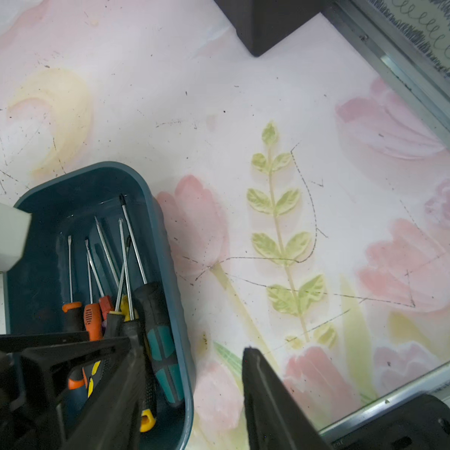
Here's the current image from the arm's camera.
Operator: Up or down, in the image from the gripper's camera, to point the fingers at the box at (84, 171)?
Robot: Up.
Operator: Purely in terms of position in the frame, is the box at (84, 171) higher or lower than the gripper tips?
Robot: Higher.
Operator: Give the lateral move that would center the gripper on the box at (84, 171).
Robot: Left 10.7 cm.
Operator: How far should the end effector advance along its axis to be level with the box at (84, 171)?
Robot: 17.9 cm.
